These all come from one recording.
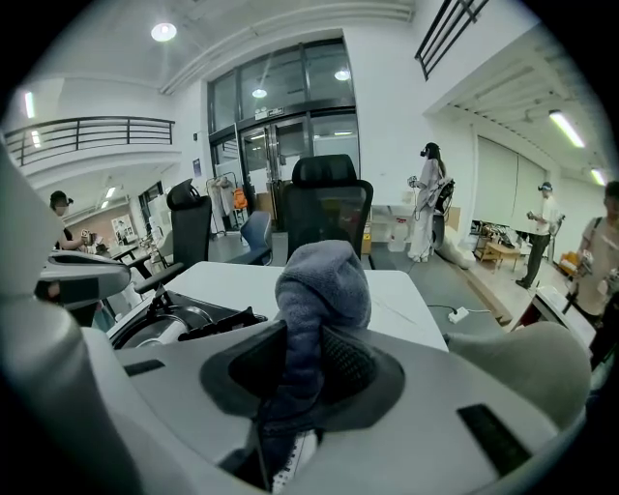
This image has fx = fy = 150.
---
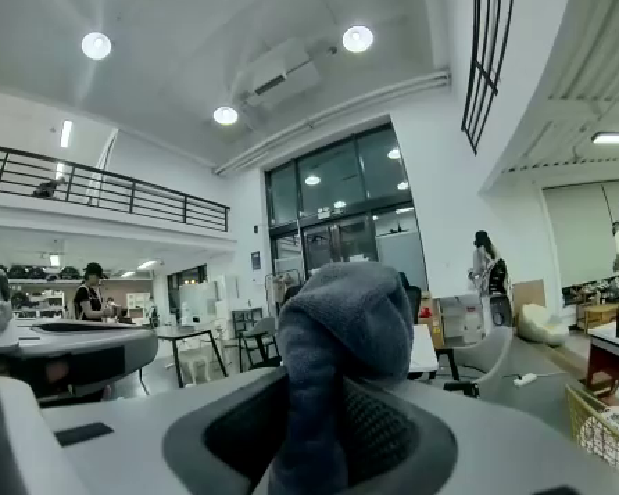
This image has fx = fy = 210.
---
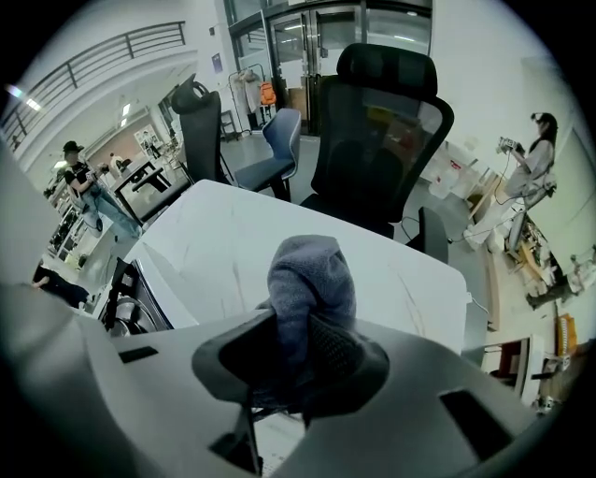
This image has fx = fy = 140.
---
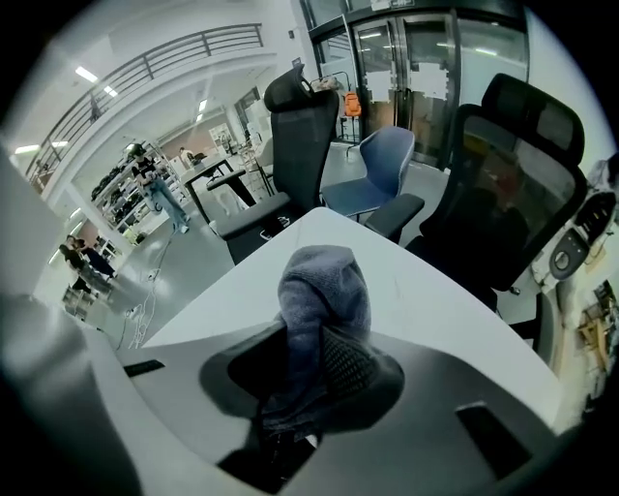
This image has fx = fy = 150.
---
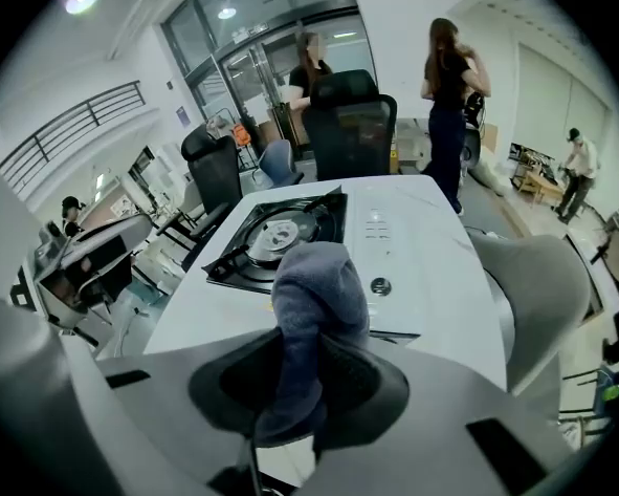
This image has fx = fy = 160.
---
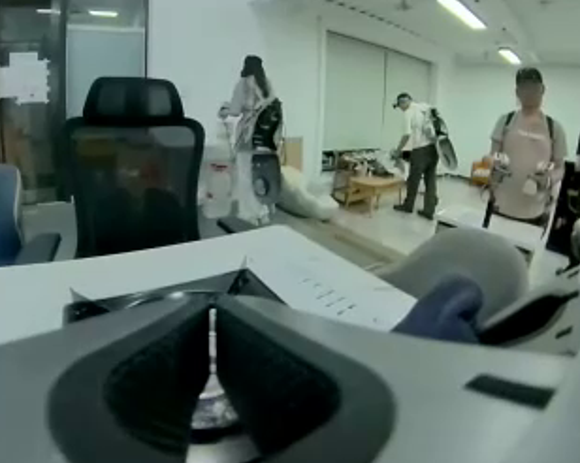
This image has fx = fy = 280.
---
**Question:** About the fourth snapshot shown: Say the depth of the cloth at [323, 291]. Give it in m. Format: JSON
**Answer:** {"answer_m": 0.09}

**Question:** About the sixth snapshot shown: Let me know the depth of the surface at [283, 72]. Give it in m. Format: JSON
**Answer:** {"answer_m": 3.20}

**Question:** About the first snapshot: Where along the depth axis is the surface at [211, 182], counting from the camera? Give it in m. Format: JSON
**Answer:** {"answer_m": 2.93}

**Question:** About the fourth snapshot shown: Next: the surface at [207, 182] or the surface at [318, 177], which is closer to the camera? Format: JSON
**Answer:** {"answer": "surface at [318, 177]"}

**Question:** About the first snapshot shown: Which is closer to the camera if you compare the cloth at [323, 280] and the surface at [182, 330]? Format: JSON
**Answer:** {"answer": "cloth at [323, 280]"}

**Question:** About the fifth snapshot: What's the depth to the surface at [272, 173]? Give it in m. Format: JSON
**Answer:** {"answer_m": 1.35}

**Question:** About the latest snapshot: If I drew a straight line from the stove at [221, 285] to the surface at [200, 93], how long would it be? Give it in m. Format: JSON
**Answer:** {"answer_m": 2.94}

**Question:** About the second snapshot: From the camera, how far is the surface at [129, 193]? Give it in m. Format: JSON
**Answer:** {"answer_m": 3.51}

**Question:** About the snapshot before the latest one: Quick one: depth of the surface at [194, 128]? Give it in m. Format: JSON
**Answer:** {"answer_m": 2.52}

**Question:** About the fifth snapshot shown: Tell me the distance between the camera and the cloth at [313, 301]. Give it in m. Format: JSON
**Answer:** {"answer_m": 0.09}

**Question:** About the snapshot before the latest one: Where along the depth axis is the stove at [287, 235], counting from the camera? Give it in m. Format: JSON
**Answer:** {"answer_m": 0.26}

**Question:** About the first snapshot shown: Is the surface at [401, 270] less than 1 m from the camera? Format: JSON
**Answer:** {"answer": false}

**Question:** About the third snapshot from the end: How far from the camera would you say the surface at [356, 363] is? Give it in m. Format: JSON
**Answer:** {"answer_m": 0.06}

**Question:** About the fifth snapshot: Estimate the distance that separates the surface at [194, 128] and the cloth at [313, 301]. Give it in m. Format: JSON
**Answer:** {"answer_m": 4.40}

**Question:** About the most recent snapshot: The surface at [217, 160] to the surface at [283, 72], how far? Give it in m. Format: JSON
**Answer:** {"answer_m": 1.56}

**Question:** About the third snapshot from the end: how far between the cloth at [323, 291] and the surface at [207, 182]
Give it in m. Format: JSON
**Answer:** {"answer_m": 5.11}

